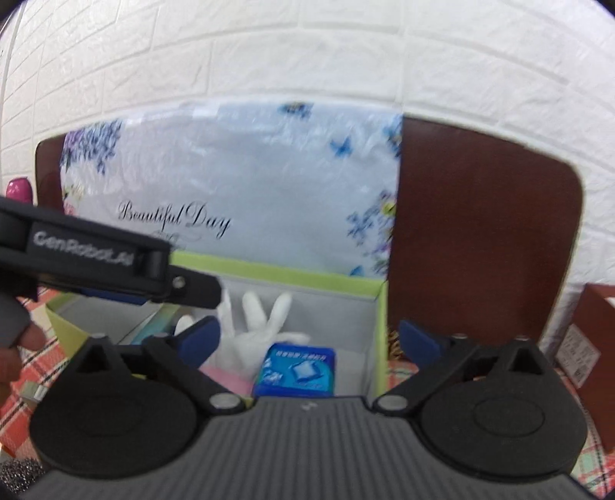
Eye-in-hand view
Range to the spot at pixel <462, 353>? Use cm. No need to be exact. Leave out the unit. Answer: 7
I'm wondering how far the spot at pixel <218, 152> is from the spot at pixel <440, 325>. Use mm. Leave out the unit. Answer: 276
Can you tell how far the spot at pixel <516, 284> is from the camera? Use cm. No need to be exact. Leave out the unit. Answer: 23
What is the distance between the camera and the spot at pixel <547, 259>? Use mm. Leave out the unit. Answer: 210
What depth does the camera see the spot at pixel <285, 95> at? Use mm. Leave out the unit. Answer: 246
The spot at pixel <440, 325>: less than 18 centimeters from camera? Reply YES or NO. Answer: NO.
